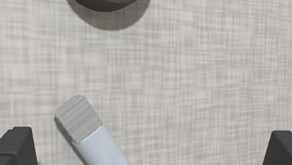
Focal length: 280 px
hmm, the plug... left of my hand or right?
Left

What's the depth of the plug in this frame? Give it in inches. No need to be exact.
5 inches

